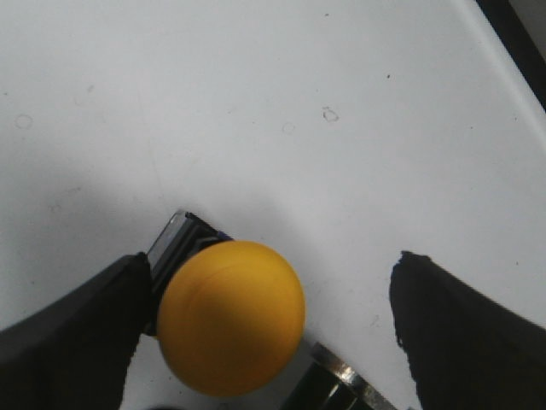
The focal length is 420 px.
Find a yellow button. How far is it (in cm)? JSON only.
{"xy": [232, 315], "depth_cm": 10.5}
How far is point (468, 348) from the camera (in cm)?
8.2
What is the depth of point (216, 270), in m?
0.105
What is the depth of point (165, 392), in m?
0.172
